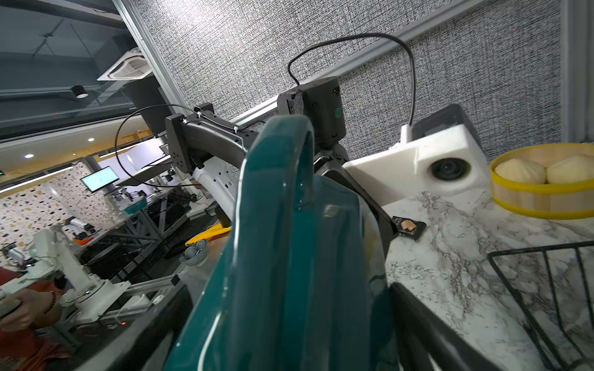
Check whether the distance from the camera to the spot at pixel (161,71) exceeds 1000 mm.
No.
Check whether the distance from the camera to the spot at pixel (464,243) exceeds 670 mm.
No.
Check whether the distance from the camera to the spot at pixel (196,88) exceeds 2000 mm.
No.
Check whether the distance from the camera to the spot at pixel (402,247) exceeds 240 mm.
Yes.
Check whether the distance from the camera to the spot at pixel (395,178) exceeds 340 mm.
No.
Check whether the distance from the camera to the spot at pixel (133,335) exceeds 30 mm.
Yes.
